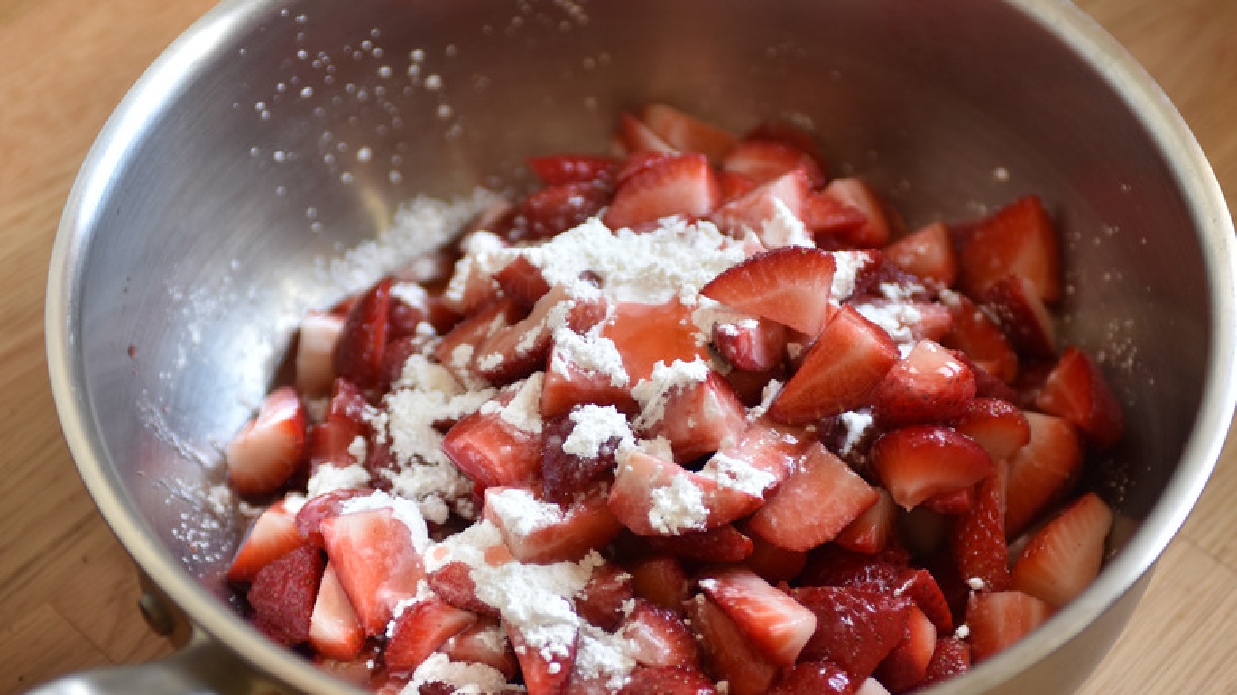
I'd like the distance from the camera to the chopped strawberry at x=671, y=497.
a) 6.3 centimeters b) 28.6 centimeters c) 13.4 centimeters
Answer: b) 28.6 centimeters
What's the z-distance of the spot at x=796, y=470 from the camera?
a) 29.7 centimeters b) 100.6 centimeters c) 54.7 centimeters
Answer: a) 29.7 centimeters
What depth does the camera see the spot at x=961, y=134 at?
a) 34.8 centimeters b) 15.8 centimeters c) 167.9 centimeters d) 76.4 centimeters
Answer: a) 34.8 centimeters
Tell me if the spot at x=421, y=424 is nearer to the camera than 20 centimeters.
a) No b) Yes
Answer: a) No
What's the camera depth reading for the spot at x=700, y=251?
a) 32.1 centimeters b) 68.8 centimeters c) 147.4 centimeters
Answer: a) 32.1 centimeters
Checking: how far is the spot at x=421, y=424 from the chopped strawberry at x=671, y=497?
a) 1.3 centimeters b) 5.7 centimeters c) 2.8 centimeters d) 11.8 centimeters
Answer: b) 5.7 centimeters
How far is the spot at x=700, y=251 located from the spot at x=796, y=470?
a) 4.9 centimeters b) 3.0 centimeters
Answer: a) 4.9 centimeters
